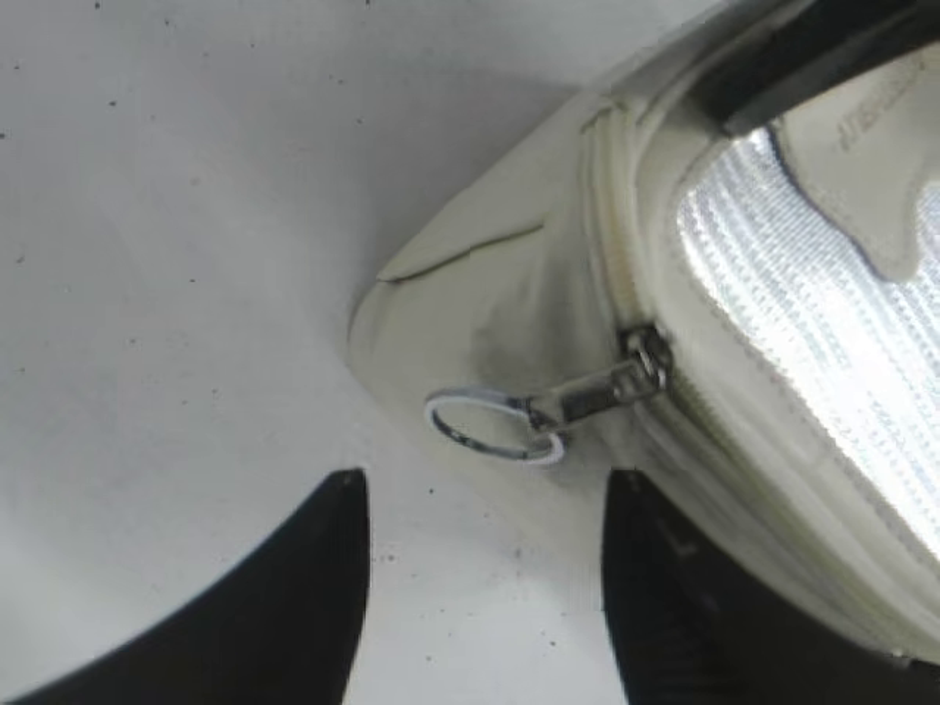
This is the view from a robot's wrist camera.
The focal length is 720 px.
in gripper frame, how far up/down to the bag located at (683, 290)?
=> Up 3.7 cm
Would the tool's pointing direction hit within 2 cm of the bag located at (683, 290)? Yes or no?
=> No
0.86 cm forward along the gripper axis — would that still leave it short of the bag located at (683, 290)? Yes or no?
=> Yes
